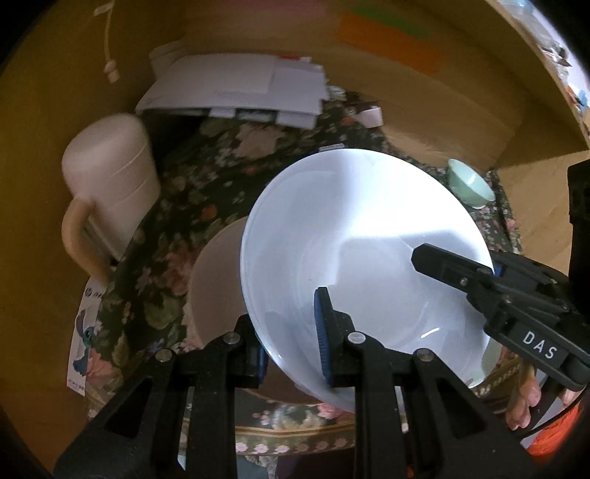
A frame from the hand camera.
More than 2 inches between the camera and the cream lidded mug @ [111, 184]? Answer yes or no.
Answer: Yes
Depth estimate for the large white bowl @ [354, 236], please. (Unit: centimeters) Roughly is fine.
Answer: ~14 centimeters
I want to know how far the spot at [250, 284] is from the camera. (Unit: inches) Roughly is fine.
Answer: ~3 inches
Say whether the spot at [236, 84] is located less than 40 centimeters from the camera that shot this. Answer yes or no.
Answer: Yes
